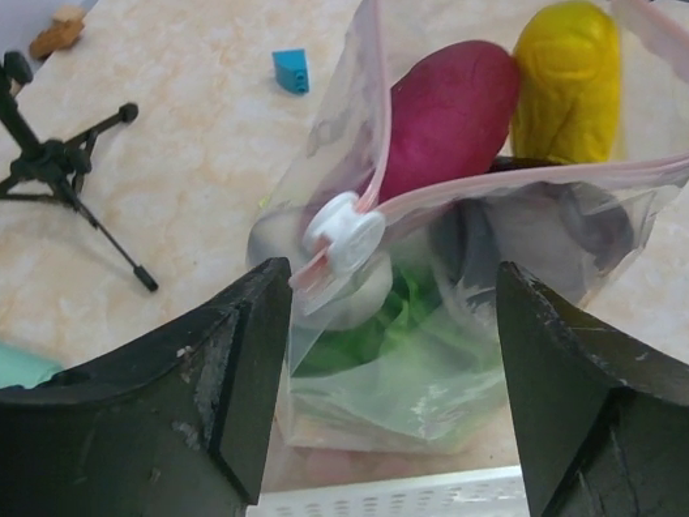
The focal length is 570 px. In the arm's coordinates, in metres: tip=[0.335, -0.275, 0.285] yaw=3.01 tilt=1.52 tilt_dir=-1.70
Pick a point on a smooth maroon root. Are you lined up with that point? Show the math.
Smooth maroon root: pixel (452, 112)
Going straight down, the gripper lands at: (396, 483)
Error right in the image ≈ 0.023 m
Error up in the image ≈ 0.076 m
Image right, in the arm's axes = (cos(yaw), sin(yaw)) = (cos(3.01), sin(3.01)) = (-0.991, 0.131)
Image up, in the arm's axes = (-sin(yaw), cos(yaw)) = (-0.131, -0.991)
Move = error right × image right + error up × image up = 0.023 × (-0.991, 0.131) + 0.076 × (-0.131, -0.991) = (-0.033, -0.072) m
Target = tip + move = (0.335, -0.275) + (-0.033, -0.072) = (0.302, -0.347) m
Length of the move = √((-0.033)² + (-0.072)²) = 0.079 m
Lined up (within 0.02 m)? 0.079 ≥ 0.02, so no
